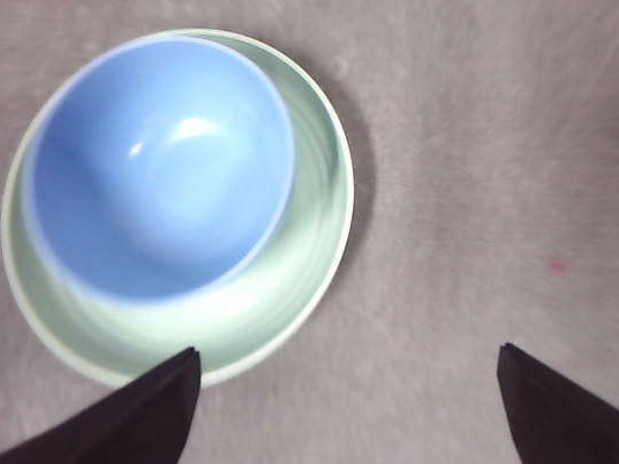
Planning a pinch grasp on the bowl seen at 161,165: how wide is it? Tell me briefly. Close to 0.135 m.
For this image, determine the depth of the plate seen at 316,215. Tell me briefly. Approximately 0.290 m.
How far into the scene is the bowl seen at 161,165, counting from the camera? Tell me briefly. Close to 0.312 m.
